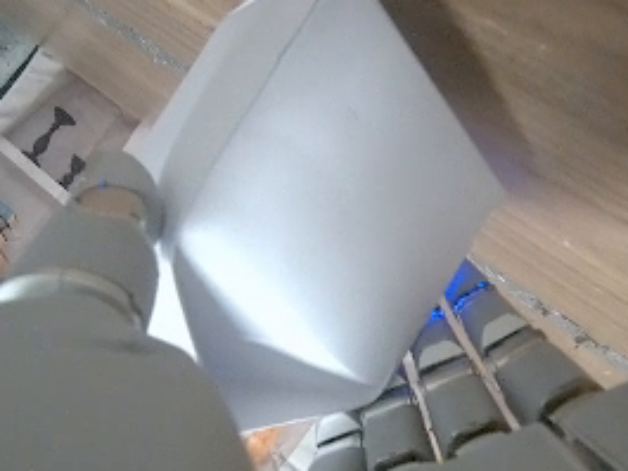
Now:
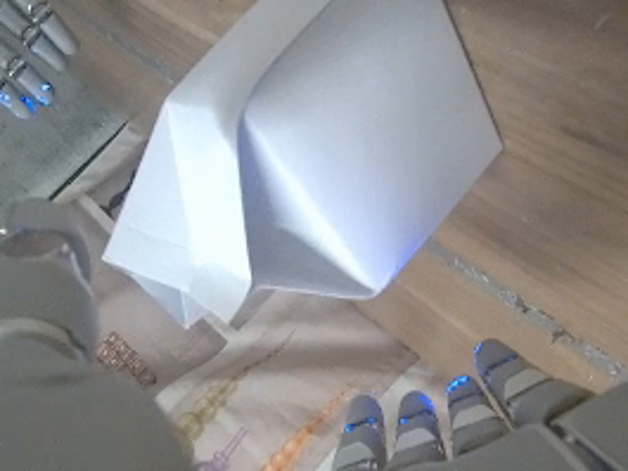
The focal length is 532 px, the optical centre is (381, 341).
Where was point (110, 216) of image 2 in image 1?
[37, 165]
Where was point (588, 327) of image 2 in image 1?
[617, 339]
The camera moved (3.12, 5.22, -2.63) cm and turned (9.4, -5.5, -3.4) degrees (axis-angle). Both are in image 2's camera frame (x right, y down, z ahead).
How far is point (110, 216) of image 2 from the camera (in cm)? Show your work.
Same point in image 1: (37, 165)
Lens distortion: small, but non-square pixels can throw off triangulation
Depth by eye ≈ 78.5 cm
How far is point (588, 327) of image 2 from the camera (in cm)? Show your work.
Same point in image 1: (617, 339)
Lens distortion: small
With the camera's turn undone = (617, 339) rotated by (-9.4, 5.5, 3.4) degrees = (682, 446)
Shift in y = 446 − 327 = 119 px
Pixels from centre = 446 − 341 = 105 px
Depth = (focal length × move down − pixels from centre × move ahead) / shift = (532 × 5.22 − 105 × (-2.63)) / 119 = (2777.04 − (-276.15)) / 119 = 3053.19 / 119 = 25.7 cm
